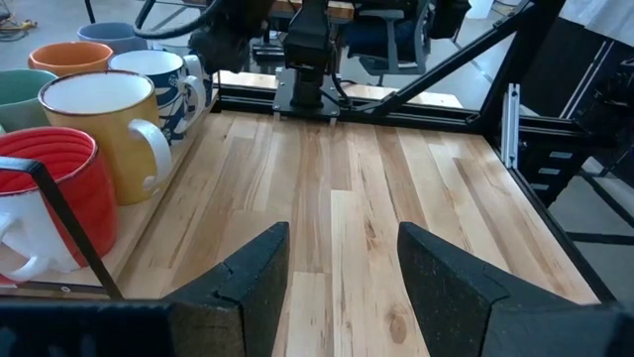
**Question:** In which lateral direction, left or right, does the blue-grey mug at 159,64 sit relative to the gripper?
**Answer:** Left

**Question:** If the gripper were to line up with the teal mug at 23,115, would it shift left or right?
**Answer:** Left

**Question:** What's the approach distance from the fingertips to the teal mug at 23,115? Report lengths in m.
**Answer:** 0.212 meters

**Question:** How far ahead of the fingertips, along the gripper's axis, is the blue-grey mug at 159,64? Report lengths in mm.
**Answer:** 313 millimeters

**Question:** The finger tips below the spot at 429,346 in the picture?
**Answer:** No

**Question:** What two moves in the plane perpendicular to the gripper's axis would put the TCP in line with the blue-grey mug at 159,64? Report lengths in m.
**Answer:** 0.204 meters to the left and 0.056 meters up

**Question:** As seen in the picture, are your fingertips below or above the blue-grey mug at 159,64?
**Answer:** Below

